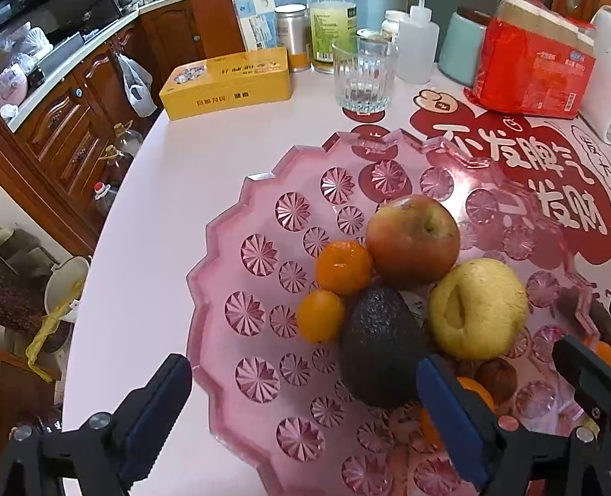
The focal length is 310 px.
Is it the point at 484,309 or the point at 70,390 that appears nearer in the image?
the point at 484,309

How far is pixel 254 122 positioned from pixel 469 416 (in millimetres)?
382

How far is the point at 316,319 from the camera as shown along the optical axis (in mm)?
186

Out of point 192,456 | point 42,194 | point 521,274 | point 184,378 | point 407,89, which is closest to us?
point 184,378

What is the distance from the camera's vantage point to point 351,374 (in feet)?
0.523

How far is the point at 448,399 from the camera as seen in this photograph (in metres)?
0.080

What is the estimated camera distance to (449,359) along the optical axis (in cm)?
17.7

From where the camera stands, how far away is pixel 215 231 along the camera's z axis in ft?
0.631

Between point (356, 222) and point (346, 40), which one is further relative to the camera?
point (346, 40)

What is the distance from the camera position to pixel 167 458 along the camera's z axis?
17.2 centimetres

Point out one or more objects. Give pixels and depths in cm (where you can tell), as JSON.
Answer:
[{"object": "yellow box", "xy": [228, 83], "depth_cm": 36.0}, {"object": "dark avocado", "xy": [380, 347], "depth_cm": 15.8}, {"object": "yellow pear", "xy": [477, 314], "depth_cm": 15.4}, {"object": "drinking glass", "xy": [362, 75]}, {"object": "pink glass tray", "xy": [253, 376]}, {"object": "red package", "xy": [534, 68]}]

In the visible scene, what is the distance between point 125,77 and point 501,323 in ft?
5.817

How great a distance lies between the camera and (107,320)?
23.5cm

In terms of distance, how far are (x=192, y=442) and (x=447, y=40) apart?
2.057 ft

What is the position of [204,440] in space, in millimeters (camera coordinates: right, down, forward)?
(-73, 137, 181)

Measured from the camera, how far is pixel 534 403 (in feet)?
0.449

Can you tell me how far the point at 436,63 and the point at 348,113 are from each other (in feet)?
0.894

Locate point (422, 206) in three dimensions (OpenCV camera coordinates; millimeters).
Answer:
(78, -29, 196)
